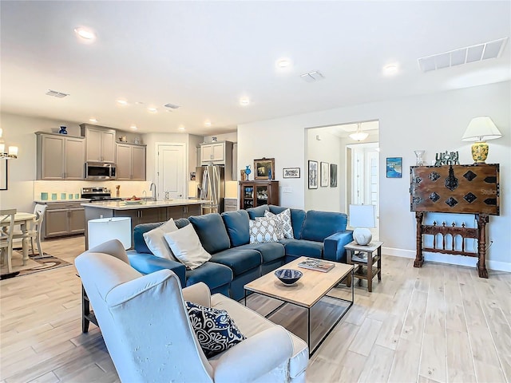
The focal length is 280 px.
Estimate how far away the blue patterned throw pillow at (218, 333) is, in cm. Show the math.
Endpoints: (187, 301), (214, 356)
Physical span ≈ 28.8 cm
Span in pixels = √((214 - 187)² + (356 - 301)²) = 61 px
Distance = focal length × physical span / span in pixels = 280 × 28.8 / 61 = 132.2 cm
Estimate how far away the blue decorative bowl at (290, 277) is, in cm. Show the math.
Endpoints: (274, 274), (302, 274)
Physical span ≈ 25.4 cm
Span in pixels = 302 - 274 = 28 px
Distance = focal length × physical span / span in pixels = 280 × 25.4 / 28 = 254.0 cm
